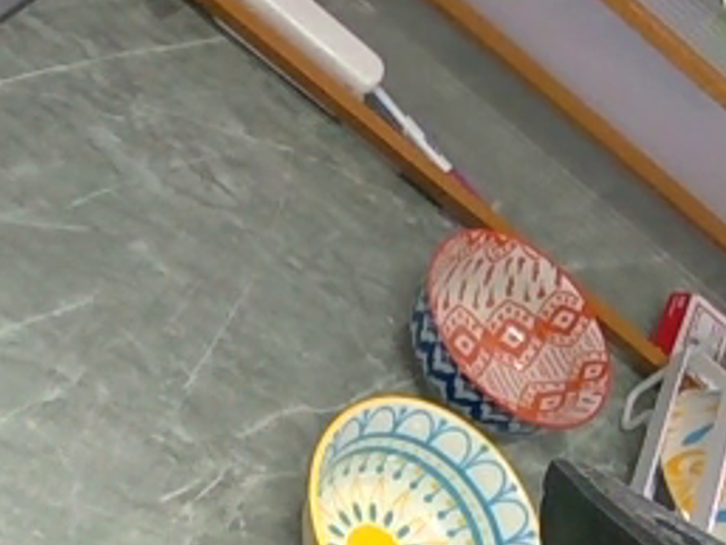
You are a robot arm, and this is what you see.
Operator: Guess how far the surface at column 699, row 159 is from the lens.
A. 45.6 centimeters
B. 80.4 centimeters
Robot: B.
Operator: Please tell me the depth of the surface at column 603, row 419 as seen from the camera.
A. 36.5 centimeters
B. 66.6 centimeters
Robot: B.
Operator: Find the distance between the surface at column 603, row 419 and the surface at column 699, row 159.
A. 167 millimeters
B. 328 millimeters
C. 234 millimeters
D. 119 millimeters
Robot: C.
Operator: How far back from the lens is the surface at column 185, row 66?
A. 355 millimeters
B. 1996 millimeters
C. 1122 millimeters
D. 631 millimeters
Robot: D.
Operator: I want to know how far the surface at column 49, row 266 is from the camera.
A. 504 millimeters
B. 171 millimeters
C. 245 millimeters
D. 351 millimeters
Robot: A.
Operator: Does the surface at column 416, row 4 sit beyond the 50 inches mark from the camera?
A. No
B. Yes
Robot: A.
